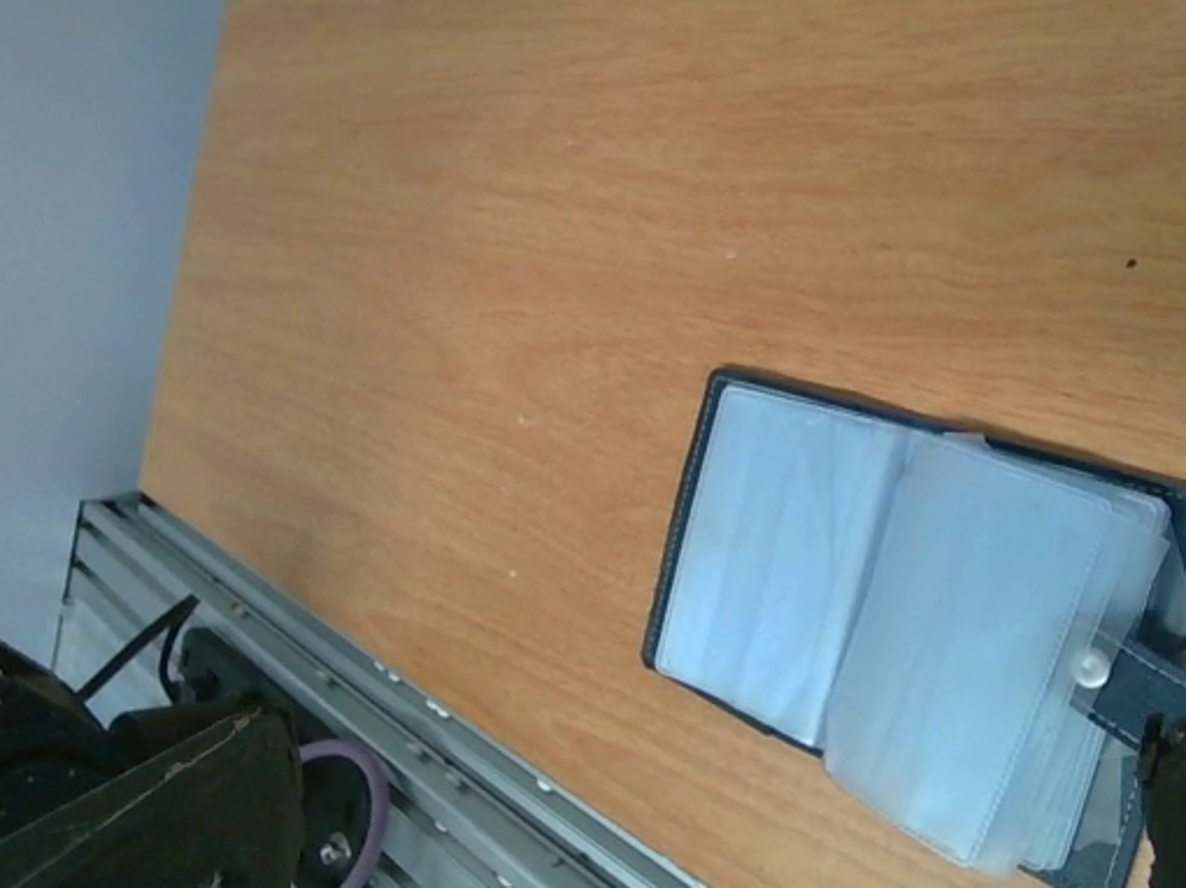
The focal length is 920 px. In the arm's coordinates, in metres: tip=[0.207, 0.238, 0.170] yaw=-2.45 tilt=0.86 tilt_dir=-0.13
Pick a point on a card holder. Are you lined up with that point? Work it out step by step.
Card holder: at (1154, 654)
Where the gripper would land if lowered straight down: (1110, 656)
Offset right in the image ≈ 0.009 m
Offset up in the image ≈ 0.002 m
Image right, in the arm's axes = (cos(yaw), sin(yaw)) = (cos(-2.45), sin(-2.45)) = (-0.770, -0.638)
Image up, in the arm's axes = (-sin(yaw), cos(yaw)) = (0.638, -0.770)
Move = offset right × image right + offset up × image up = 0.009 × (-0.770, -0.638) + 0.002 × (0.638, -0.770) = (-0.006, -0.007) m
New position = tip + move = (0.207, 0.238) + (-0.006, -0.007) = (0.201, 0.231) m
Length of the move = √((-0.006)² + (-0.007)²) = 0.009 m
Lined up (within 0.02 m)? 0.009 < 0.02, so yes
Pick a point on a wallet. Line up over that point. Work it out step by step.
Wallet: at (954, 610)
Where the gripper would land if lowered straight down: (1110, 656)
Offset right in the image ≈ -0.037 m
Offset up in the image ≈ 0.010 m
Image right, in the arm's axes = (cos(yaw), sin(yaw)) = (cos(-2.45), sin(-2.45)) = (-0.770, -0.638)
Image up, in the arm's axes = (-sin(yaw), cos(yaw)) = (0.638, -0.770)
Move = offset right × image right + offset up × image up = -0.037 × (-0.770, -0.638) + 0.010 × (0.638, -0.770) = (0.035, 0.016) m
New position = tip + move = (0.207, 0.238) + (0.035, 0.016) = (0.242, 0.254) m
Length of the move = √(0.035² + 0.016²) = 0.038 m
Lined up before the move (within 0.02 m)? 0.038 ≥ 0.02, so no
